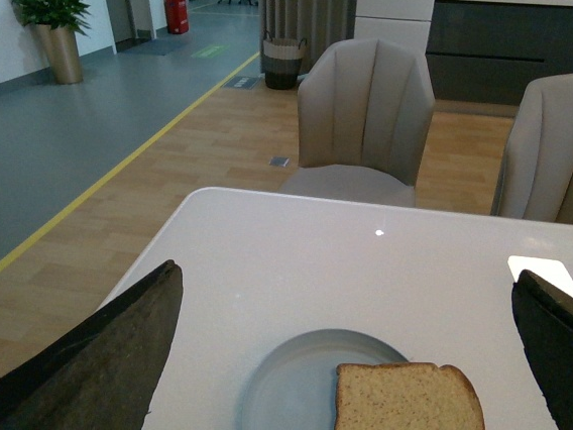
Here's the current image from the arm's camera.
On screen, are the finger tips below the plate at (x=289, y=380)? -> No.
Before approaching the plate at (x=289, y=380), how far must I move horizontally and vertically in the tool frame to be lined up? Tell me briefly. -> It's 3 centimeters left and 34 centimeters down.
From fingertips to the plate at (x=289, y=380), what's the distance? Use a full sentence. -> The Euclidean distance from the gripper fingertips to the plate at (x=289, y=380) is 39 centimeters.
